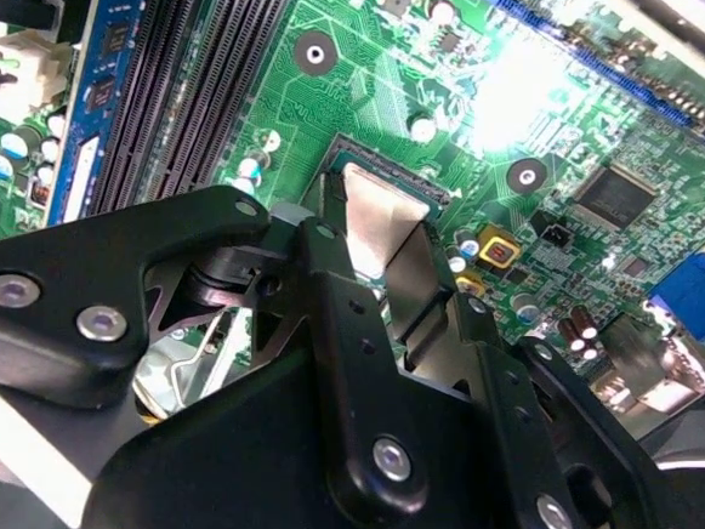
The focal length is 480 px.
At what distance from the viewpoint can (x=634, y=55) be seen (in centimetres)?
8.4

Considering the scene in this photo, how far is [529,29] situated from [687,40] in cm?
6.8

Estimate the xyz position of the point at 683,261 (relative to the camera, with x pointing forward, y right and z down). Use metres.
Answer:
(0.169, 0.115, -0.001)

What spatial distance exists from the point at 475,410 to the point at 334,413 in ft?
0.114

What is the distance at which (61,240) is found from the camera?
0.239ft

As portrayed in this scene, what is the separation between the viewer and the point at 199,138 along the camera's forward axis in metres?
0.145

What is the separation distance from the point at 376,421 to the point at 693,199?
0.145 meters

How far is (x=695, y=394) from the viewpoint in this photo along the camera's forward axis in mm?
158

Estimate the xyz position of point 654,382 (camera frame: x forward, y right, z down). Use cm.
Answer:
(15.8, 9.8, 3.8)

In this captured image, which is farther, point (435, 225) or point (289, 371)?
point (435, 225)

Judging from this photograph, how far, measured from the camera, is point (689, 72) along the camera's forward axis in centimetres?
7.2

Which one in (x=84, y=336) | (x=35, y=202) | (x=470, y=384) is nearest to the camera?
(x=84, y=336)

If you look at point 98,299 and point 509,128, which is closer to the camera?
point 98,299

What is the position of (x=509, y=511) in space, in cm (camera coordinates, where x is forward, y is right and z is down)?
(6.9, 2.2, 3.5)

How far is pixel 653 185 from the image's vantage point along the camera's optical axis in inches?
6.07

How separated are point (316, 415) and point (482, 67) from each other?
0.110 m

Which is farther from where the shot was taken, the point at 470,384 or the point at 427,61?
the point at 427,61

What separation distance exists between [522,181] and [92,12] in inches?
4.96

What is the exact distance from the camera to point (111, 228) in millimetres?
81

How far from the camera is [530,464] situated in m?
0.078

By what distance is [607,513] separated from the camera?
94 mm

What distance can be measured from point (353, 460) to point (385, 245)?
0.101 m

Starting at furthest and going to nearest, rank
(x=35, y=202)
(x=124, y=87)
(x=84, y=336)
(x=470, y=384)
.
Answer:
(x=35, y=202)
(x=124, y=87)
(x=470, y=384)
(x=84, y=336)
